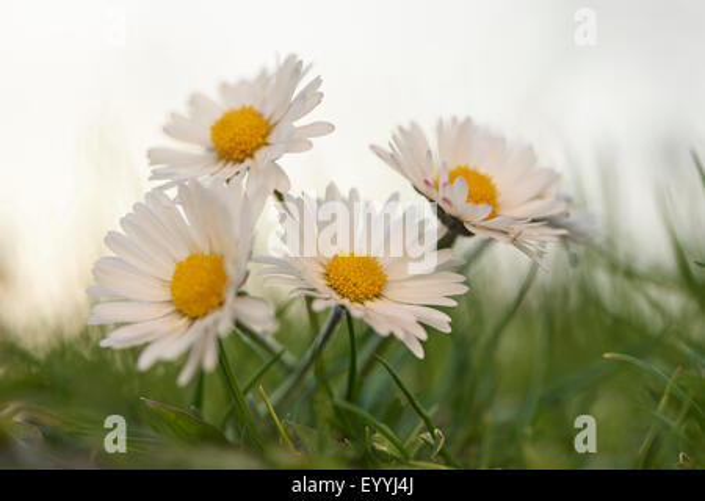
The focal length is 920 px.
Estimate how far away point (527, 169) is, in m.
0.130
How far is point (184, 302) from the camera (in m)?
0.103
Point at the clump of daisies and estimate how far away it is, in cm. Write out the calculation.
Position in the image: (314, 252)
Endpoints: (97, 266), (558, 191)
Size in the image = sqrt((558 - 97)^2 + (266 - 191)^2) = 467 px
True size ≈ 5.8 cm
Depth = focal length * true size / size in the image = 920 * 5.8 / 467 = 11.4 cm
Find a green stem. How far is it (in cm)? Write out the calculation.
Position in the image: (238, 396)
Endpoints: (218, 340), (259, 446)
Size in the image = sqrt((259 - 218)^2 + (446 - 340)^2) = 114 px
True size ≈ 1.3 cm
Depth = focal length * true size / size in the image = 920 * 1.3 / 114 = 10.5 cm
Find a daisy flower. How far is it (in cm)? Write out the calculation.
Position in the image: (367, 266)
Endpoints: (282, 227), (451, 306)
Size in the image = sqrt((451 - 282)^2 + (306 - 227)^2) = 187 px
True size ≈ 2.3 cm
Depth = focal length * true size / size in the image = 920 * 2.3 / 187 = 11.3 cm
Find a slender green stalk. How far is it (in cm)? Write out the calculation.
Position in the image: (420, 412)
Endpoints: (376, 356), (458, 467)
Size in the image = sqrt((458 - 376)^2 + (467 - 356)^2) = 138 px
True size ≈ 1.6 cm
Depth = focal length * true size / size in the image = 920 * 1.6 / 138 = 10.7 cm
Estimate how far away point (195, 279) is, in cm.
10.3
